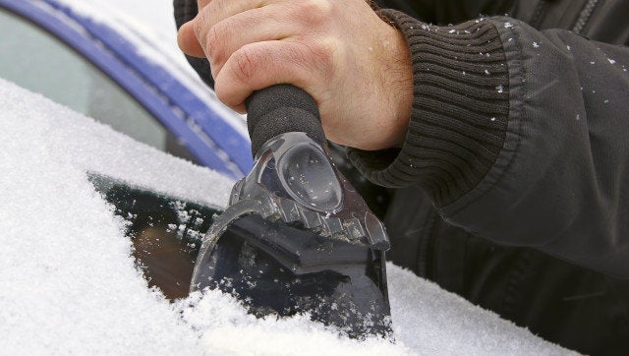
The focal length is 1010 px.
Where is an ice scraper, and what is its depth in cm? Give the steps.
Pixel: (297, 226)
Edge pixels: (256, 92), (350, 336)
Span in pixels = √((350 − 256)² + (336 − 92)²) = 261 px
True span ≈ 12.8 cm
Depth = focal length × true span / span in pixels = 1010 × 12.8 / 261 = 49.5 cm
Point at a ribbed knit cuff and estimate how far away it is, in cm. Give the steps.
Pixel: (446, 110)
Edge pixels: (427, 191), (470, 22)
Span in pixels = √((470 − 427)² + (191 − 22)²) = 174 px
True span ≈ 10.1 cm
Depth = focal length × true span / span in pixels = 1010 × 10.1 / 174 = 58.6 cm
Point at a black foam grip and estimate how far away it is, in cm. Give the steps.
Pixel: (282, 114)
Edge pixels: (247, 114), (318, 114)
Span in pixels = 318 − 247 = 71 px
True span ≈ 3.6 cm
Depth = focal length × true span / span in pixels = 1010 × 3.6 / 71 = 51.2 cm
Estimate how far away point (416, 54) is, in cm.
58.5
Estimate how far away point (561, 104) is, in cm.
56.8
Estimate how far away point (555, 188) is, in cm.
58.2
